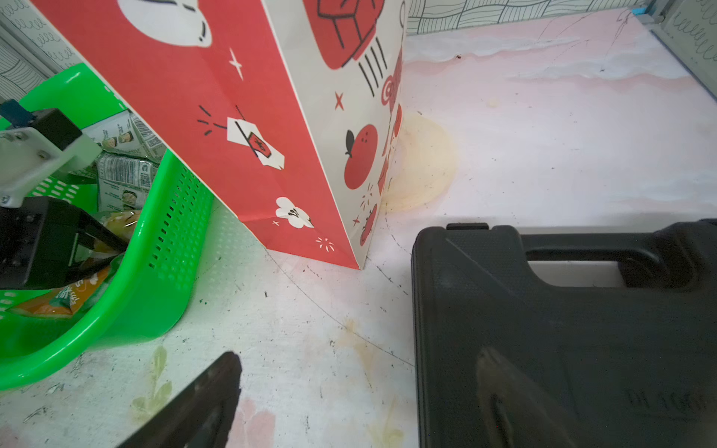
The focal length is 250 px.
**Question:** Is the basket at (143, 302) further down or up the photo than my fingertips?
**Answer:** Up.

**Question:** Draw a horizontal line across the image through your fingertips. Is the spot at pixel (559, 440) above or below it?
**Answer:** Below.

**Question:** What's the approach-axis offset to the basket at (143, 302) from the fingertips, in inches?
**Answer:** About 3.0 inches.

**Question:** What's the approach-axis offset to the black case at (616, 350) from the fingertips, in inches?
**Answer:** About 1.0 inches.

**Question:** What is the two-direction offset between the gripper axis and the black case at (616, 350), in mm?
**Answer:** 134 millimeters to the right, 26 millimeters down.

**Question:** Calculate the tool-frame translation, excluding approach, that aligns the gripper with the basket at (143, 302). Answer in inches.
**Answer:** 6.2 inches to the left, 1.8 inches down.

